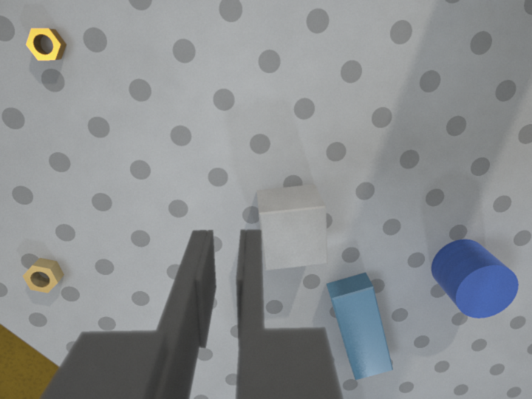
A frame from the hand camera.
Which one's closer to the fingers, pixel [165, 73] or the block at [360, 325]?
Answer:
pixel [165, 73]
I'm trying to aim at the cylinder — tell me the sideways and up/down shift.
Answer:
right 123 mm / down 46 mm
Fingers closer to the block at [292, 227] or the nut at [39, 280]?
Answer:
the block
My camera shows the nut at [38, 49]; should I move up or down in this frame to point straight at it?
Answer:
up
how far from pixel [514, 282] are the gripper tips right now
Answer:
approximately 164 mm
